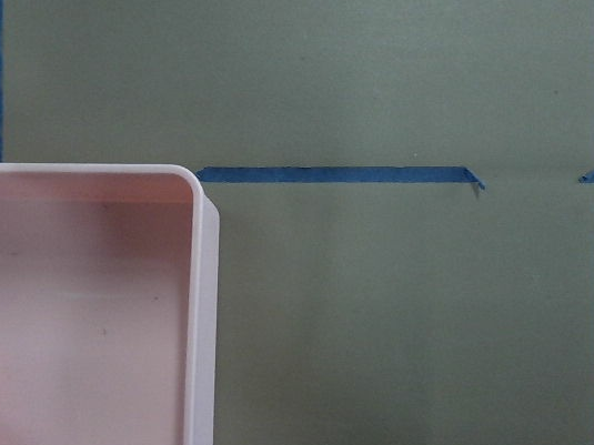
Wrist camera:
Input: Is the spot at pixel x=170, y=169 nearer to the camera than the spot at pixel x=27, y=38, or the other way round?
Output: The spot at pixel x=170, y=169.
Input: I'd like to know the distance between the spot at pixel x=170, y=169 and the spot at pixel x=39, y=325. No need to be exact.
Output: 18 centimeters.
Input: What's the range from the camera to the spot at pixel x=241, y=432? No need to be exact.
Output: 33 centimeters.
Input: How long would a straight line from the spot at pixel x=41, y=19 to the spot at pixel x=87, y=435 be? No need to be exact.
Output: 28 centimeters.
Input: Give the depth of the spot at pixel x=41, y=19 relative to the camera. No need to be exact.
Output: 34 centimeters.
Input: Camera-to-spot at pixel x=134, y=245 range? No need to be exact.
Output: 33 centimeters.
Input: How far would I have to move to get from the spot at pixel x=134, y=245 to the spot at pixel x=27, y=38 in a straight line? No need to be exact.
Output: 16 centimeters.
